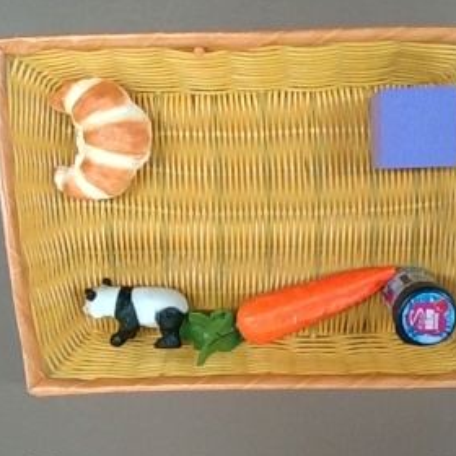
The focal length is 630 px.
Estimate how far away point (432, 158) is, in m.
0.485
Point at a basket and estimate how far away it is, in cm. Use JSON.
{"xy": [259, 196], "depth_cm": 55.3}
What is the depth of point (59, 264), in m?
0.543
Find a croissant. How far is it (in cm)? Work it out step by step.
Position in the image: (114, 131)
Edges: (99, 78), (104, 197)
Size in pixels = sqrt((104 - 99)**2 + (197 - 78)**2) = 119 px
Physical size ~ 9.5 cm
Depth = focal length * physical size / size in pixels = 630 * 9.5 / 119 = 50.3 cm
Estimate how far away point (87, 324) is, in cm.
55.8
